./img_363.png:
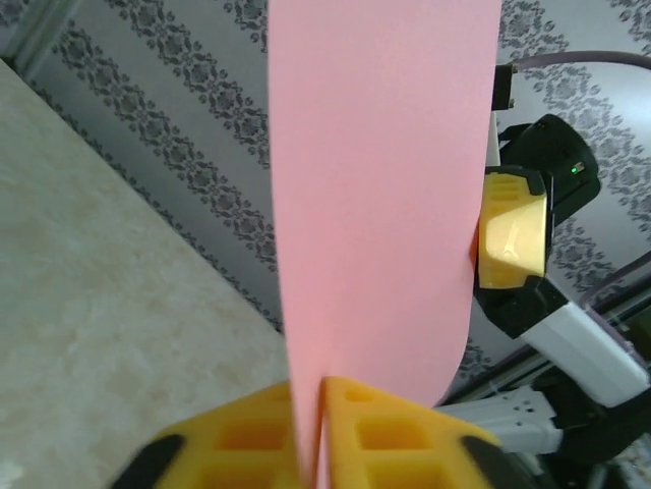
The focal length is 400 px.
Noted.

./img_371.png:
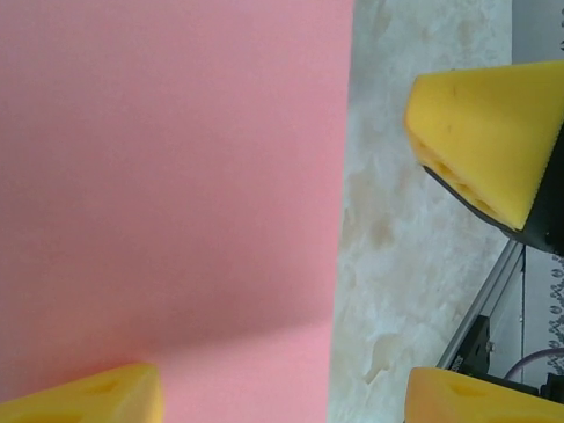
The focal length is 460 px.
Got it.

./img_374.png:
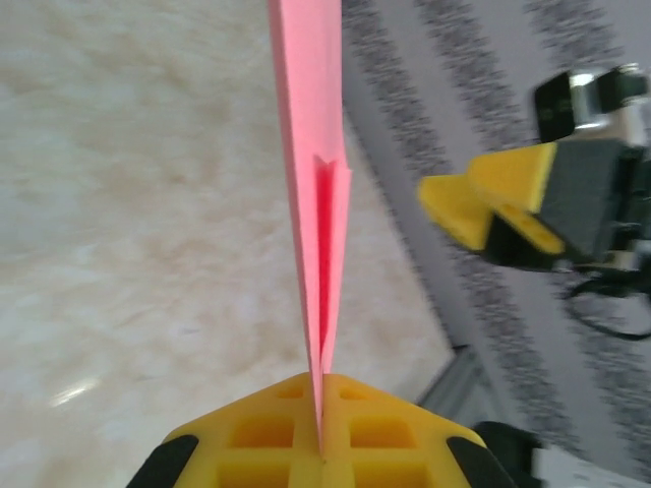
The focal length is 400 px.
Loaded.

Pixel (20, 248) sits 27.5 centimetres from the camera.
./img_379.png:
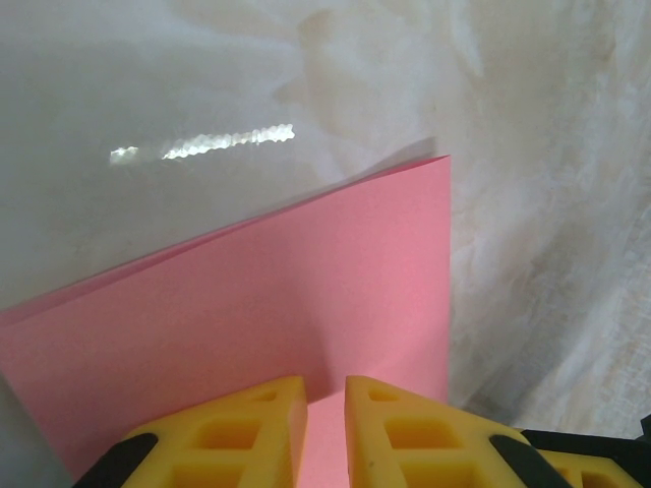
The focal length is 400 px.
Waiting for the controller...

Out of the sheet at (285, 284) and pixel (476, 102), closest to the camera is the sheet at (285, 284).
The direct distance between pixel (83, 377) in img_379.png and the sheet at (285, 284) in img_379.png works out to 3.8 centimetres.
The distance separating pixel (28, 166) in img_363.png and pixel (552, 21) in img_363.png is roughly 74.9 centimetres.
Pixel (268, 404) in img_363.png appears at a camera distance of 7.5 centimetres.
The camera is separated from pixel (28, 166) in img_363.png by 52.3 centimetres.
